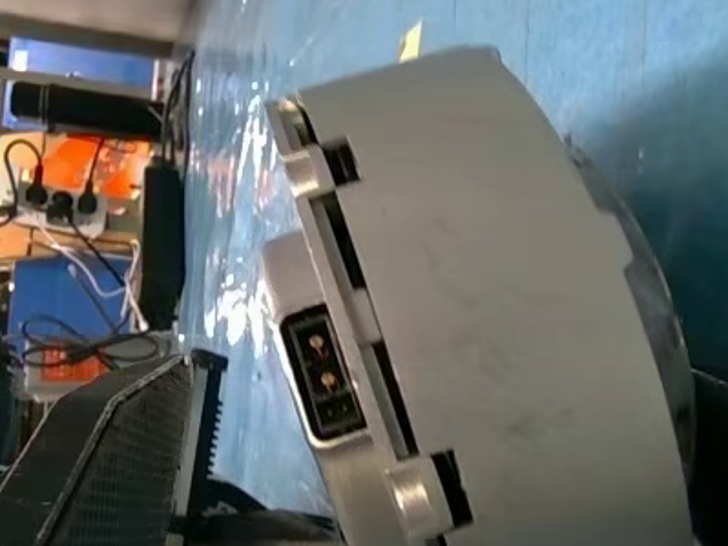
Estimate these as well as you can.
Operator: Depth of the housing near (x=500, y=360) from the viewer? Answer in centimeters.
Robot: 7.3 cm.
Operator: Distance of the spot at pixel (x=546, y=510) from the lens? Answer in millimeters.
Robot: Around 72 mm.
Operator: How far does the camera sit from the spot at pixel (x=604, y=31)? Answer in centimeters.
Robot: The depth is 13.7 cm.
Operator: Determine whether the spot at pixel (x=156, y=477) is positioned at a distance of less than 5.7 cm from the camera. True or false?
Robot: False
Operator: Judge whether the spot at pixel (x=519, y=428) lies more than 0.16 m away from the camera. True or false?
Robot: False
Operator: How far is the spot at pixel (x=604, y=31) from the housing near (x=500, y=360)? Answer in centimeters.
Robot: They're about 8.9 cm apart.
